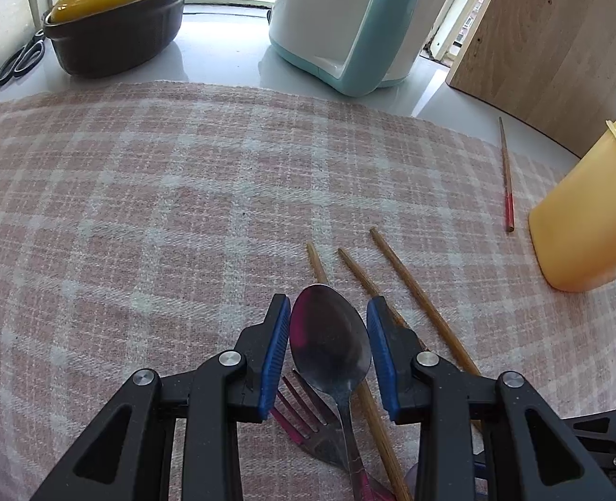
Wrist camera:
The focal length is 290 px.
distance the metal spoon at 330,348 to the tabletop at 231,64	263 mm
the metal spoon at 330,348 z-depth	113 mm
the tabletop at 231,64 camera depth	234 mm
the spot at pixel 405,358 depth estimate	81 mm
